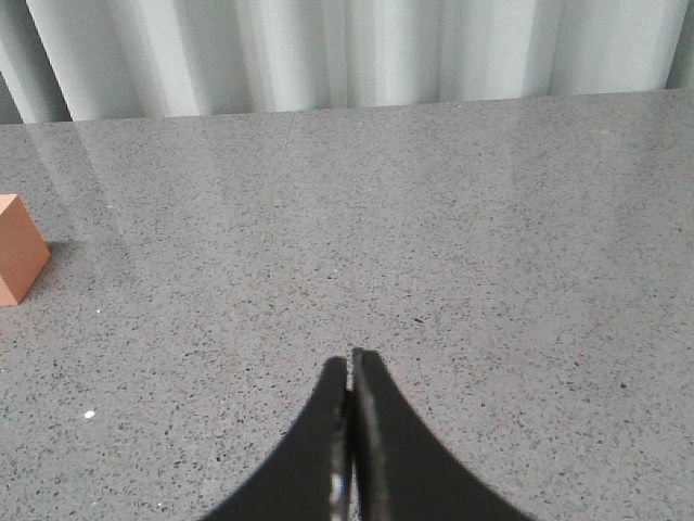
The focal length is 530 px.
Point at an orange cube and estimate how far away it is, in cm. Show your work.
Pixel: (25, 254)
Opposite edges: (24, 208), (24, 295)
Apparent span = 295 - 208 = 87 px
Real span ≈ 6.7 cm
Distance from the camera = focal length * real span / apparent span = 530 * 6.7 / 87 = 40.8 cm
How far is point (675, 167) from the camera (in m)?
0.499
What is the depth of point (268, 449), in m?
0.295
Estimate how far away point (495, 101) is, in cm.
63.7
